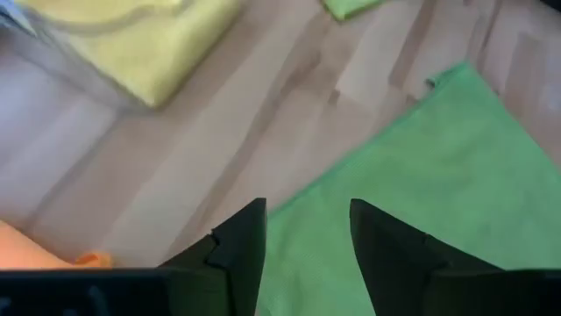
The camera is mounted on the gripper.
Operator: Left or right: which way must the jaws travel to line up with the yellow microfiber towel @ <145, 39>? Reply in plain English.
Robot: Looks like left.
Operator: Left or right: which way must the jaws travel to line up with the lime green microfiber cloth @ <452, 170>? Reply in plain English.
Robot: Looks like right.
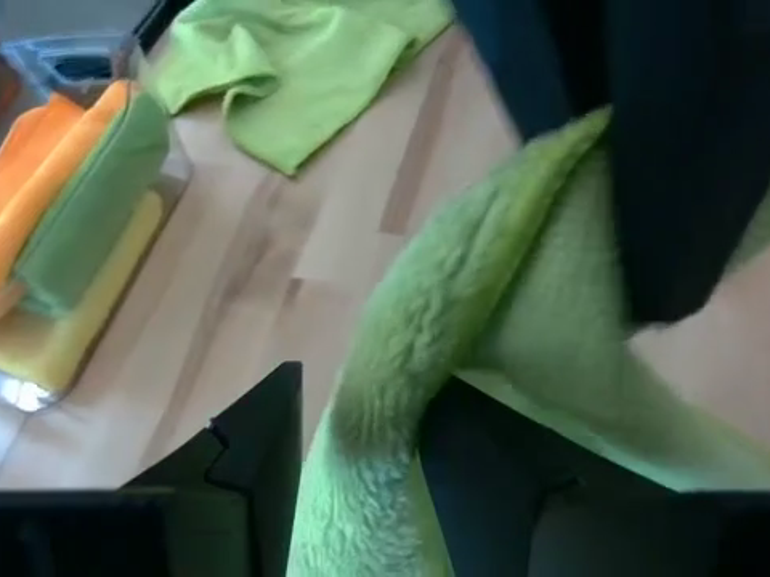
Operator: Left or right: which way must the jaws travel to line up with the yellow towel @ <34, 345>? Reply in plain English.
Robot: Looks like left.
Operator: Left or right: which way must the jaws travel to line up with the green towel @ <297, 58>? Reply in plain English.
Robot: Looks like left.
